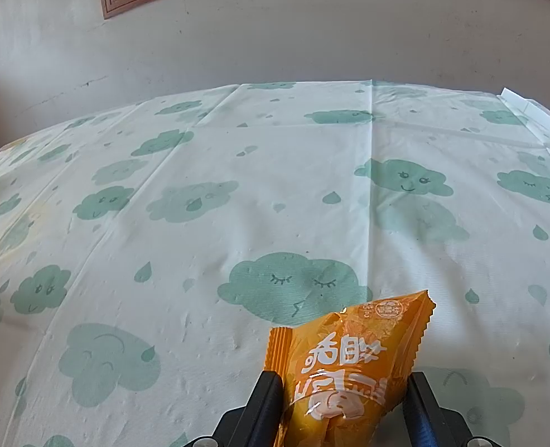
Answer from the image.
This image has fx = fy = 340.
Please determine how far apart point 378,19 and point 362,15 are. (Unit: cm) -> 4.9
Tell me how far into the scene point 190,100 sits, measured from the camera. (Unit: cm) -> 44.7
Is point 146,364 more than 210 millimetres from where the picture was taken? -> No.
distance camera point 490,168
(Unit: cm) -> 22.3
